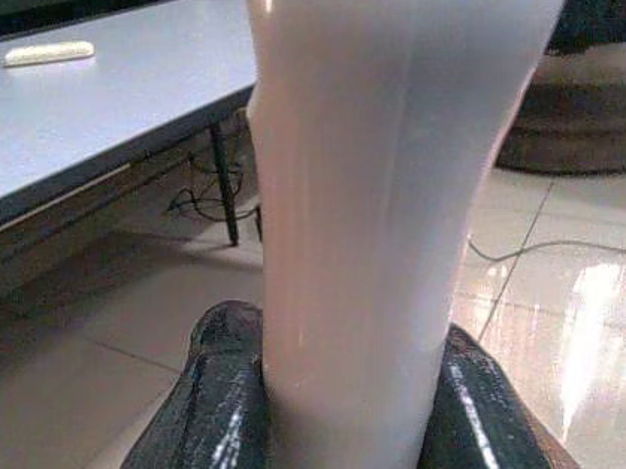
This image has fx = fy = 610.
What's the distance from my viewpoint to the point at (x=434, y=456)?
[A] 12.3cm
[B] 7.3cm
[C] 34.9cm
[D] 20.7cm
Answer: [B] 7.3cm
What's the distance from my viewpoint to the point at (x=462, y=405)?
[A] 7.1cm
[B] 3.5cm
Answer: [A] 7.1cm
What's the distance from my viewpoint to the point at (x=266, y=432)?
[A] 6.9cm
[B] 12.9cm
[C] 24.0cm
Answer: [A] 6.9cm
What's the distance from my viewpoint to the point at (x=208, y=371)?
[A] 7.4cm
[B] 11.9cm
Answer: [A] 7.4cm
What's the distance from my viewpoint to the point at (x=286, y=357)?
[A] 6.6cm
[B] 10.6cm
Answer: [A] 6.6cm
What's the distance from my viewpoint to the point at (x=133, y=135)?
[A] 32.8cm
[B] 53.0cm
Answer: [B] 53.0cm
